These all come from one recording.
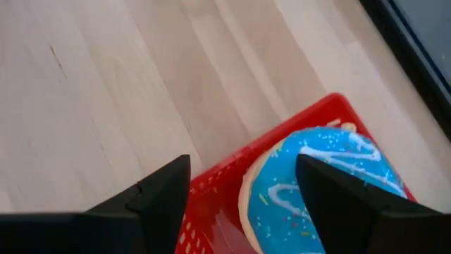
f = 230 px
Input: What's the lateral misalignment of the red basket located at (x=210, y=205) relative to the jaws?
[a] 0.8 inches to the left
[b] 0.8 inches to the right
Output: a
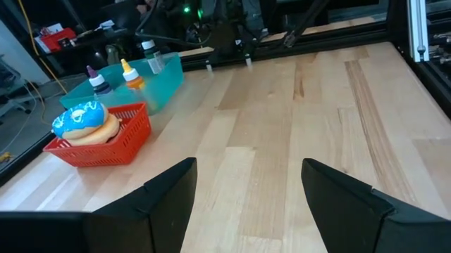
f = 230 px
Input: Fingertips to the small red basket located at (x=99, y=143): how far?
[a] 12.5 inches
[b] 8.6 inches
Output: a
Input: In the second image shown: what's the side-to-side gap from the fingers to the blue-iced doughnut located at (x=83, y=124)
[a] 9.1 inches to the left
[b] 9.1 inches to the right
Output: a
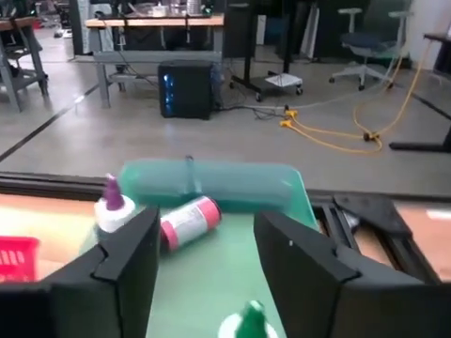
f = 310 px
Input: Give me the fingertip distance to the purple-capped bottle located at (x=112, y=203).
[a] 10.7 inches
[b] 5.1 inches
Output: b
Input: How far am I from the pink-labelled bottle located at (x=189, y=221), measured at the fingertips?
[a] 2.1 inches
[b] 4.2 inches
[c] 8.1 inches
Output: c
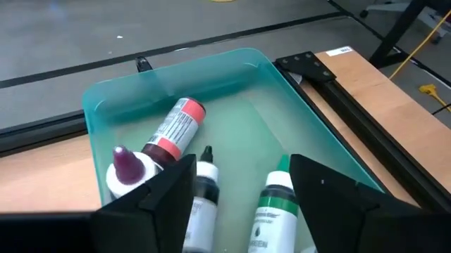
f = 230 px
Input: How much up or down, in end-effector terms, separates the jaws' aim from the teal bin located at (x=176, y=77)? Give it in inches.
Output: 0.7 inches up.
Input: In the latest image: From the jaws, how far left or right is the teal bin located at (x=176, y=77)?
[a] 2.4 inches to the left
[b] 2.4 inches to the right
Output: a
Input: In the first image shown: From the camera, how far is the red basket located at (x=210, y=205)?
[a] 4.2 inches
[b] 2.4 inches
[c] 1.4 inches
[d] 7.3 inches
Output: d
